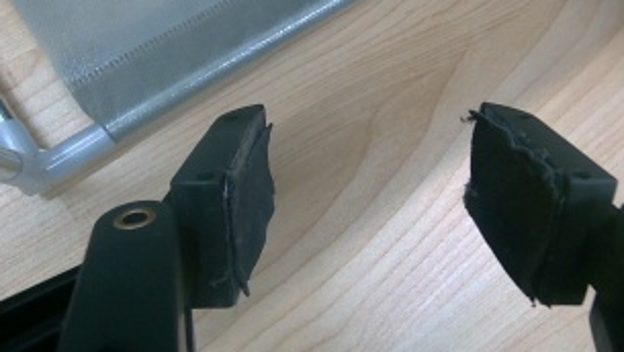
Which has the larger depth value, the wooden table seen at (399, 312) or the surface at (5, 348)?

The wooden table seen at (399, 312).

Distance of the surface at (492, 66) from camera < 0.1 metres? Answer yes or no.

No.

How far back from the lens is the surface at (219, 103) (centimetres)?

~19.0 centimetres.

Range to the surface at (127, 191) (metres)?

~0.182 metres.

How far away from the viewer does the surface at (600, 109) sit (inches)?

~8.2 inches.

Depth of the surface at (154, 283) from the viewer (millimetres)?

~64 millimetres.

